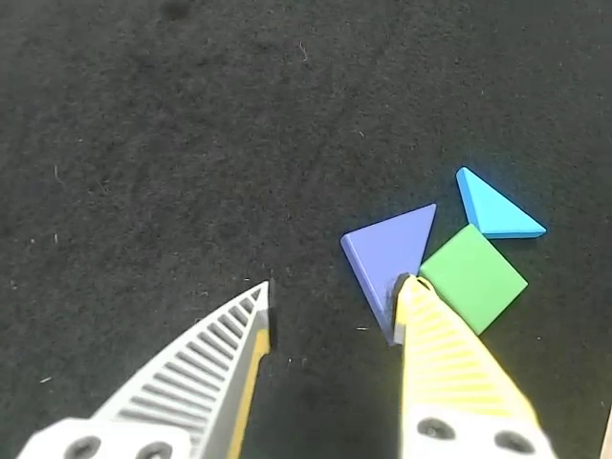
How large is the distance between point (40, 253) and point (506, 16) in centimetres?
27.7

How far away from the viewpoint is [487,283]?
18.1 centimetres

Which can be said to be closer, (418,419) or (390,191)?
(418,419)

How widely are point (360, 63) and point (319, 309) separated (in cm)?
13.2

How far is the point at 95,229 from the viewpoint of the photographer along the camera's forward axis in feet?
0.565

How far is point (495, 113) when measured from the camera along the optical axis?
0.755 ft

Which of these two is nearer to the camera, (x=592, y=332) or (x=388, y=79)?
(x=592, y=332)

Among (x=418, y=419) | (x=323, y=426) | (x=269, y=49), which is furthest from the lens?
(x=269, y=49)

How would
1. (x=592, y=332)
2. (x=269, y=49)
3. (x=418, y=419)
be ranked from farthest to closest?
(x=269, y=49), (x=592, y=332), (x=418, y=419)

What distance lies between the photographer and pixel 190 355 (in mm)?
97

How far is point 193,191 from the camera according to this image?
185 mm

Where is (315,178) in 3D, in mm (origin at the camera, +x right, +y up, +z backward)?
(9, 21, -198)

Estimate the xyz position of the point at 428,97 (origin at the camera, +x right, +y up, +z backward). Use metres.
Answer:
(0.069, 0.066, -0.227)

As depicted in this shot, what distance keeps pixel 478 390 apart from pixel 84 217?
0.499 ft

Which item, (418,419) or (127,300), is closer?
(418,419)

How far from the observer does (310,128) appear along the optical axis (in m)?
0.208

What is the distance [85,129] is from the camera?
0.188 metres

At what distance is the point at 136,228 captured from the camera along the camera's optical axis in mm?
175

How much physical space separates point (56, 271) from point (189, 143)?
7.4 centimetres

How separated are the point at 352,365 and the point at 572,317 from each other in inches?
4.06

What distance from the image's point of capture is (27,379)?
149mm

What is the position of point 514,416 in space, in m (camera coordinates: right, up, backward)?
(0.040, -0.035, -0.080)

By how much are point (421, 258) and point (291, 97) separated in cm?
9.9
